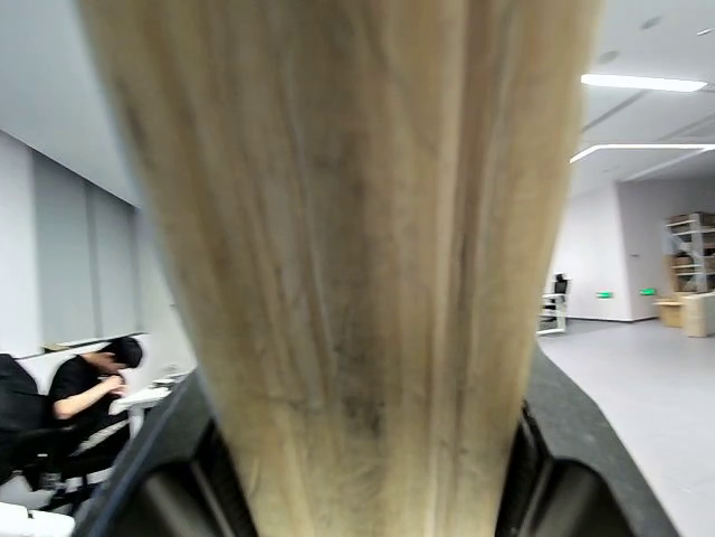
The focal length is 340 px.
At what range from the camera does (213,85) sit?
0.129 ft

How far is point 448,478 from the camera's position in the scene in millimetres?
61

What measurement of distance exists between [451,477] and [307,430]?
0.089 ft

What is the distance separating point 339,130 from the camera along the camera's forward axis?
4.1 cm

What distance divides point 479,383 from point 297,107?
4.7 centimetres

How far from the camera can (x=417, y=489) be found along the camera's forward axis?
0.204ft

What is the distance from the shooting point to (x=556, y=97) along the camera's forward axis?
41 millimetres

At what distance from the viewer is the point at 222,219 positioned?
0.045m

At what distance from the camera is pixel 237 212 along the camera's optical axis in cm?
4.5

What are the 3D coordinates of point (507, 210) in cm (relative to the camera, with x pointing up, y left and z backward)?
(1.0, -1.8, -4.6)

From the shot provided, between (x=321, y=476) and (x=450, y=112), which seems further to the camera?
(x=321, y=476)

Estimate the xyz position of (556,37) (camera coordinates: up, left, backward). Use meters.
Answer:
(0.028, -0.021, -0.039)

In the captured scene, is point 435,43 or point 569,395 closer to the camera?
point 435,43

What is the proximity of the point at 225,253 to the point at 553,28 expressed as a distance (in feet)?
0.159

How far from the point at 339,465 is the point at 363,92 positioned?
0.191 feet

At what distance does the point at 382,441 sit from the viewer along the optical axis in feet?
0.192

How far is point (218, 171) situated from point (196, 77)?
0.034 feet

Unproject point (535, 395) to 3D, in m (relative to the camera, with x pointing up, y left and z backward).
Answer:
(-0.020, -0.029, -0.061)

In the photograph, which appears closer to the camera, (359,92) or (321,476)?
(359,92)

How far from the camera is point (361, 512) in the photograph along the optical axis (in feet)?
0.212
